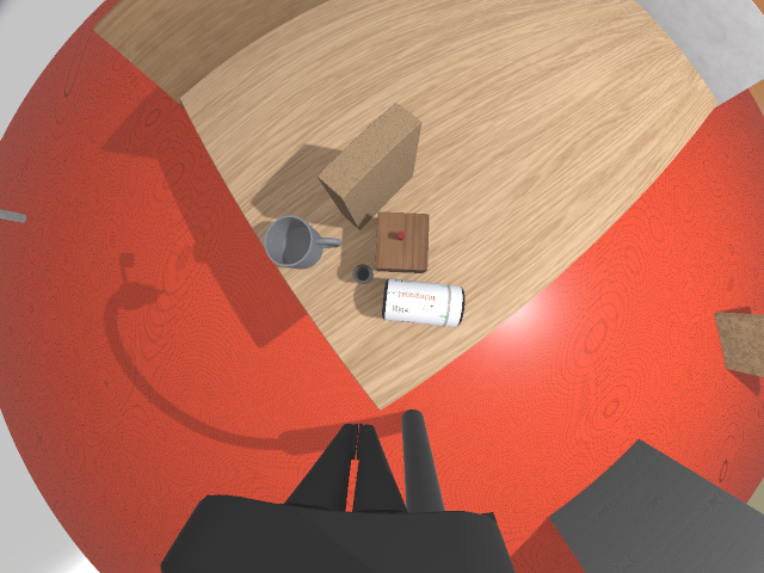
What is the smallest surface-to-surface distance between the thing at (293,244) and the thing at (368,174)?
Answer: About 3 centimeters
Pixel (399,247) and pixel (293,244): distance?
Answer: About 19 centimeters
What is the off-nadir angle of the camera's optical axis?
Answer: About 2°
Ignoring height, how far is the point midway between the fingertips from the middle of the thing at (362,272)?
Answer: About 10 centimeters
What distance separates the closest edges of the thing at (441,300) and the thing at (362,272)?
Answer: About 2 centimeters
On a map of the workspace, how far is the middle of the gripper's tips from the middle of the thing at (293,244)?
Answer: About 20 centimeters
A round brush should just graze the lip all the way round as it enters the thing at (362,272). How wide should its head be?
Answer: About 2 centimeters
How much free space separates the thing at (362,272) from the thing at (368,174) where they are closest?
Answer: About 6 centimeters
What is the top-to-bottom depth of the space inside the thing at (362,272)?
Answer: About 4 centimeters
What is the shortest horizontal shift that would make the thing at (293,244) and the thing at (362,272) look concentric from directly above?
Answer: About 12 centimeters
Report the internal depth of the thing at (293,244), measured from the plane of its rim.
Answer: About 7 centimeters
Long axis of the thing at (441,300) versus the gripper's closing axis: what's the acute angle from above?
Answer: About 5°
